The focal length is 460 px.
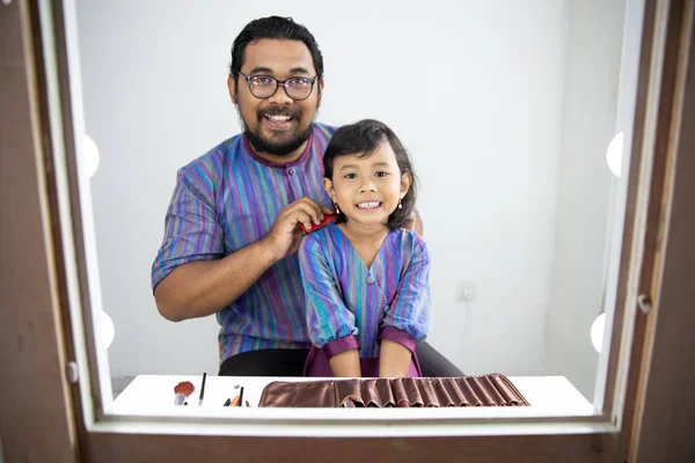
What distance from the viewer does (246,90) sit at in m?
1.16

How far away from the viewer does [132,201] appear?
173 centimetres

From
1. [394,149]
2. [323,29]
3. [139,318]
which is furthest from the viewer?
[139,318]

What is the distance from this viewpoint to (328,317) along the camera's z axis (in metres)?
1.00

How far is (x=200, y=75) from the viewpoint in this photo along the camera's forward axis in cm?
159

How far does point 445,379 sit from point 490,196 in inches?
48.8

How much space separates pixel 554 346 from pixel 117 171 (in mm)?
1967

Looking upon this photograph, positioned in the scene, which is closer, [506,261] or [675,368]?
[675,368]

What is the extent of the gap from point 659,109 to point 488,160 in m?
1.48

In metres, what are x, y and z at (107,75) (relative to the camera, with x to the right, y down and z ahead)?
(-0.83, -0.54, 1.57)

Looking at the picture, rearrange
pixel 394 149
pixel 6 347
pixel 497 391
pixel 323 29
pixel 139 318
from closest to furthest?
pixel 6 347
pixel 497 391
pixel 394 149
pixel 323 29
pixel 139 318

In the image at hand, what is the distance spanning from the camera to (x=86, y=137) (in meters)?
0.49

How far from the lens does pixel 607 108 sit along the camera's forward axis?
1.73m

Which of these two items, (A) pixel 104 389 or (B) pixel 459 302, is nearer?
(A) pixel 104 389

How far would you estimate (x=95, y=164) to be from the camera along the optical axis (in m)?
0.52

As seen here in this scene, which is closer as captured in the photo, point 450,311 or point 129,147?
point 129,147

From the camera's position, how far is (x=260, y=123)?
3.92ft

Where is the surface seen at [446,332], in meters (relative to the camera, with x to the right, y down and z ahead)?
(0.44, 0.45, 2.03)

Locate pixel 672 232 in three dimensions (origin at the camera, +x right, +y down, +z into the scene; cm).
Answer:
(30, 0, 42)

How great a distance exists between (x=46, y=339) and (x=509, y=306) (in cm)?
185

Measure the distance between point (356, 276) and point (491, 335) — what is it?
3.93ft

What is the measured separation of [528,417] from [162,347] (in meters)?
1.79

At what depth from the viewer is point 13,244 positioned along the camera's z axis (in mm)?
414
